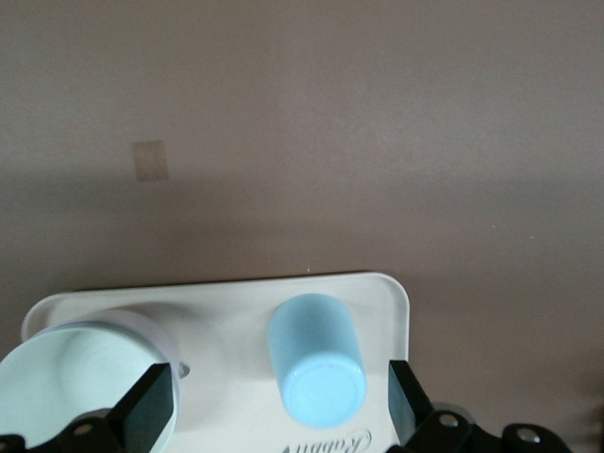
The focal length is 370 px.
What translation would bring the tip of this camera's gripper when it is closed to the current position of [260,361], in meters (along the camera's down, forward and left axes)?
(0.051, 0.150, 0.028)

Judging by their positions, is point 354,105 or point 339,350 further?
point 354,105

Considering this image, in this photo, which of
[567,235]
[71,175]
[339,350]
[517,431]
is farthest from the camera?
[567,235]

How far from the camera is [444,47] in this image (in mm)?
282

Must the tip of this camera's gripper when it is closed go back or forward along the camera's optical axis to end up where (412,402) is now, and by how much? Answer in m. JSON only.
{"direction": "back", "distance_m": 0.048}

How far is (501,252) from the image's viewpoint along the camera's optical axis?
0.323m

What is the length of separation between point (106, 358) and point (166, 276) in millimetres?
76

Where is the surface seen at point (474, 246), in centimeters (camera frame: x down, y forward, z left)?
(1.4, 31.9, -14.8)

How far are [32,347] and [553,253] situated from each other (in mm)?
421

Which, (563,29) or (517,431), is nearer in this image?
(517,431)

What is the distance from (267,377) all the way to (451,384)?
0.572ft

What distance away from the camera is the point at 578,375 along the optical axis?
0.360 metres

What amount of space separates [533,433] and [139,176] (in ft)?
0.897

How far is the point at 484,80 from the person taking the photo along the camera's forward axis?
291mm

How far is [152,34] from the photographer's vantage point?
0.256m

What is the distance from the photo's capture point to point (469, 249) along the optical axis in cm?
31.9

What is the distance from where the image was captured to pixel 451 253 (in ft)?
1.040

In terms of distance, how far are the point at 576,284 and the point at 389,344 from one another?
7.35 inches

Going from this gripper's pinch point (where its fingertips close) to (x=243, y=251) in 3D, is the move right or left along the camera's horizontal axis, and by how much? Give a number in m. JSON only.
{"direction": "left", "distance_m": 0.039}

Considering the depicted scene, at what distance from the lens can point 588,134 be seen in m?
0.311

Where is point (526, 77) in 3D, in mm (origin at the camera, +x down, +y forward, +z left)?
(-124, 294, -180)

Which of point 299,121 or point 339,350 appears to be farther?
point 299,121

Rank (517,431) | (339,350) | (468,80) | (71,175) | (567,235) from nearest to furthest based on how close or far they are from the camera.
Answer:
1. (517,431)
2. (339,350)
3. (71,175)
4. (468,80)
5. (567,235)

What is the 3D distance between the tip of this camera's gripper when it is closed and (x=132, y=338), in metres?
0.130

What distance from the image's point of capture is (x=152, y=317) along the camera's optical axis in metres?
0.294

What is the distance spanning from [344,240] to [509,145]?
0.159m

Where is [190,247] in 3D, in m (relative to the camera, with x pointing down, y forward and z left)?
(0.014, 0.289, 0.091)
